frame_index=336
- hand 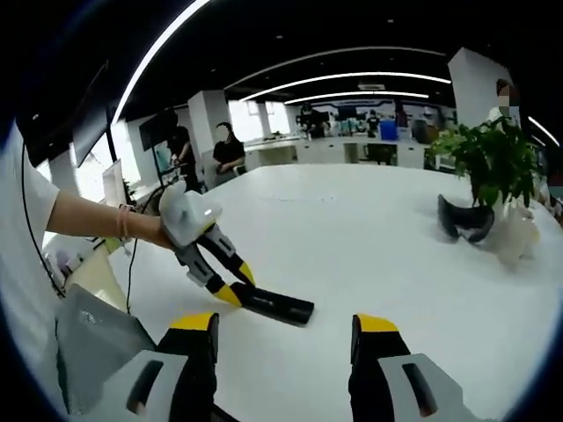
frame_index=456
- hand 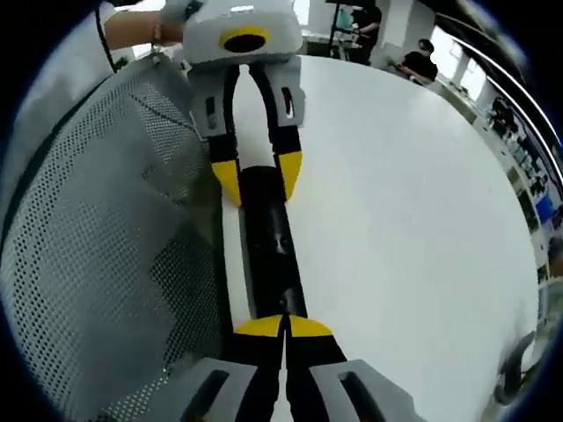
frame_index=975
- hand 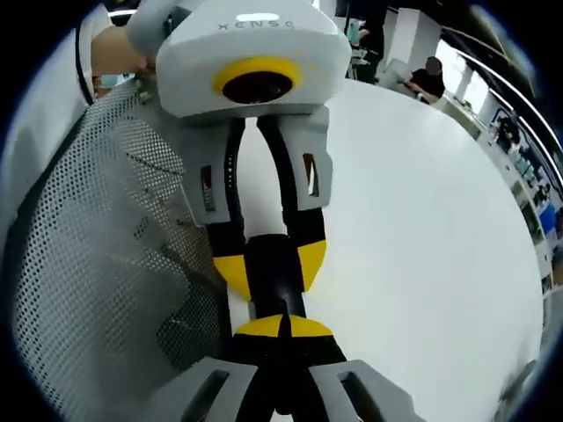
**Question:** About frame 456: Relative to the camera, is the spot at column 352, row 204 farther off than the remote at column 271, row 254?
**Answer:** Yes.

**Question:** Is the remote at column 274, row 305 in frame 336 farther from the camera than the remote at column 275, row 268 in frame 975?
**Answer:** Yes.

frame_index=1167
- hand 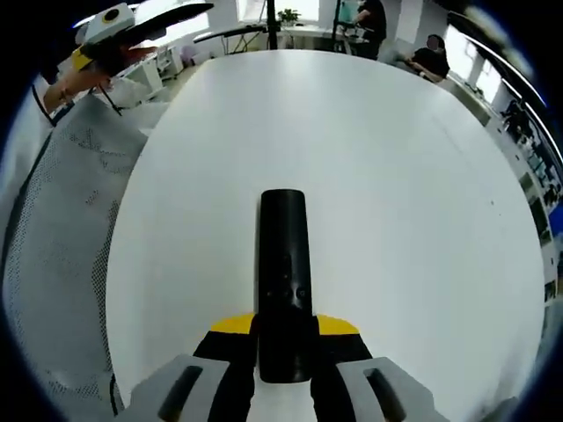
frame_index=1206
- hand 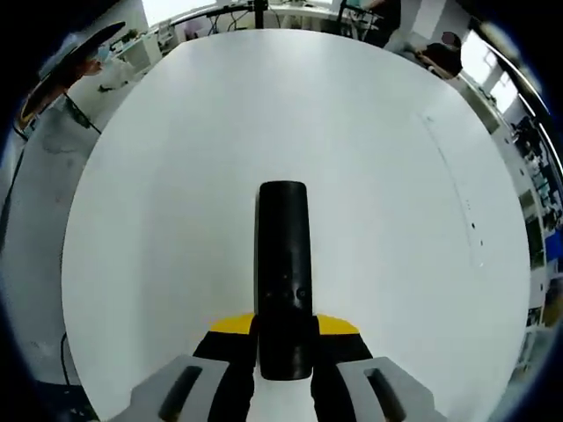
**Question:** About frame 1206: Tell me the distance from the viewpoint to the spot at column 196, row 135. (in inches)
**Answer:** 7.0

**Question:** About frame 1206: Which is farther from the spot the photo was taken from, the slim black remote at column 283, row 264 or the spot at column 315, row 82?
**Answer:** spot at column 315, row 82

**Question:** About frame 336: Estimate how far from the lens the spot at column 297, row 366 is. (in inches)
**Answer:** 7.1

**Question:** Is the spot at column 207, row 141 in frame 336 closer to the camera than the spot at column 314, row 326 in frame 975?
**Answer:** No.

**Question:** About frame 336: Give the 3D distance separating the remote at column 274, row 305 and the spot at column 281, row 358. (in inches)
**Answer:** 3.2

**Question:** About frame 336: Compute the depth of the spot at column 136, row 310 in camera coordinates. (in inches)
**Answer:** 11.1

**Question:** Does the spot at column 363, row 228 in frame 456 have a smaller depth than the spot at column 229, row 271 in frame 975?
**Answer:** No.

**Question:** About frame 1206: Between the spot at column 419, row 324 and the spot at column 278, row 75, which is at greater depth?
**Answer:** spot at column 278, row 75

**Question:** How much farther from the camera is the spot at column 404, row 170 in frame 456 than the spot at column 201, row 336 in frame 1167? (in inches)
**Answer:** 3.6

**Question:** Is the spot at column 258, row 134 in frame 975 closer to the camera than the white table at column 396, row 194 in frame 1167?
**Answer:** No.

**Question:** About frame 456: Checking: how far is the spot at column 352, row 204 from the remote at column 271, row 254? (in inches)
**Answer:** 3.9

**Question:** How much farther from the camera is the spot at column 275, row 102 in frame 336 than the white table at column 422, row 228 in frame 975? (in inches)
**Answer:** 160.0

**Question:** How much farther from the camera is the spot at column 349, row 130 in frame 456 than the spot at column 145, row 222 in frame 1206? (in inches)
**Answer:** 3.8

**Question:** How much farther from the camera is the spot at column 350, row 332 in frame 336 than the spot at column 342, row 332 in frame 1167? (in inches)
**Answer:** 5.1

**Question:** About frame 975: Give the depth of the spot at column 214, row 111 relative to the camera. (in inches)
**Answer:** 3.1

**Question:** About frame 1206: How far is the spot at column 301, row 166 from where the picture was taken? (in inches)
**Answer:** 6.6

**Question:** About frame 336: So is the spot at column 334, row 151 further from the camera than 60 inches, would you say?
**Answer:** Yes.

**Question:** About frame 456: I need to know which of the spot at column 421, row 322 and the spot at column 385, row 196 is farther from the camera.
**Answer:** spot at column 385, row 196

